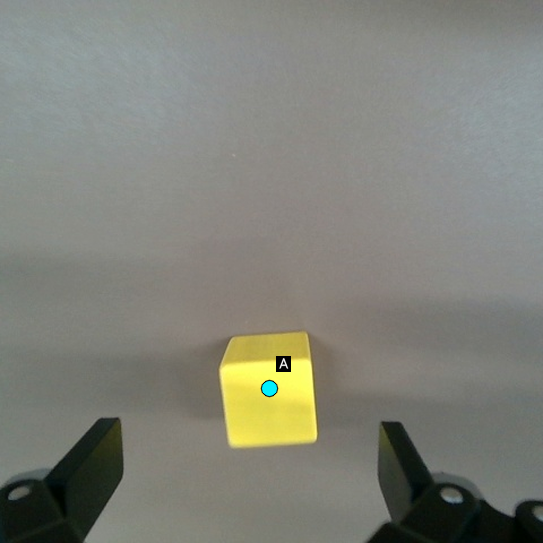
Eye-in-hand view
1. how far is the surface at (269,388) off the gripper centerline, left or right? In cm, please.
0.4 cm right
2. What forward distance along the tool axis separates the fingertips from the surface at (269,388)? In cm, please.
7.6 cm
